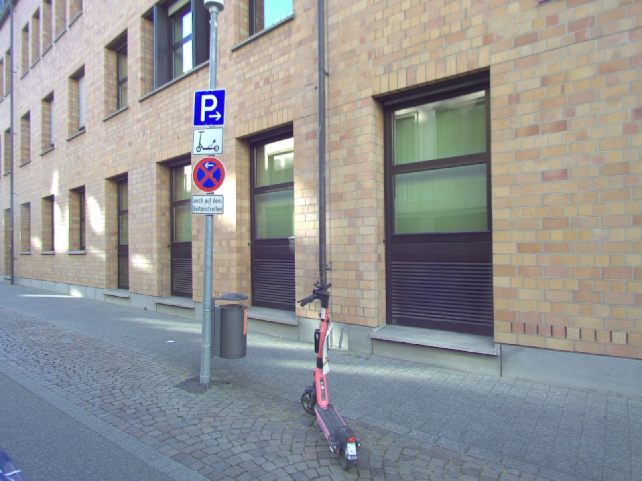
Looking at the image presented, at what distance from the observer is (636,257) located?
4033 mm

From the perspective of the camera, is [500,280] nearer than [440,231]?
Yes

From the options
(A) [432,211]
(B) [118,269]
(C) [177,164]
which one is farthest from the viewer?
(B) [118,269]

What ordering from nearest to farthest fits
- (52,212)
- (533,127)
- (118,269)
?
(533,127) → (118,269) → (52,212)

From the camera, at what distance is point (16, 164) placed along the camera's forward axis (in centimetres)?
1737

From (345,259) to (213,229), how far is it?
324cm

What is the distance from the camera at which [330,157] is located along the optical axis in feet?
19.7

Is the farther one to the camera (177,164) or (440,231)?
(177,164)

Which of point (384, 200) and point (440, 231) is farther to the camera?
point (384, 200)

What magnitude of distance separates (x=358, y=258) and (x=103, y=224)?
879cm

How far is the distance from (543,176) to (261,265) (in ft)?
15.8

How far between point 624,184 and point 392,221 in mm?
2580

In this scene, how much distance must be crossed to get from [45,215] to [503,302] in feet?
54.3

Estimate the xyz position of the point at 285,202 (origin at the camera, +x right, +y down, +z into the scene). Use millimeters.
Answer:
(-662, -687, 7375)

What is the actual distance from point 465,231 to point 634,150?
1818 millimetres

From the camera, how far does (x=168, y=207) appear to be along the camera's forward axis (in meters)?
9.52

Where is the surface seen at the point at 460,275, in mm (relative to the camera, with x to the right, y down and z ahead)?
(1774, 435, 5247)

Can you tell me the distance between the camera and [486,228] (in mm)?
5137

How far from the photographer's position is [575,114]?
4258 mm

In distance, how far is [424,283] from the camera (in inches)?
216

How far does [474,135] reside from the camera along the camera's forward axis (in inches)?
214

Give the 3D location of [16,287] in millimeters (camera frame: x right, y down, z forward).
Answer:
(-13210, 1980, 16622)

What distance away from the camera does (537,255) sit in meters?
4.45
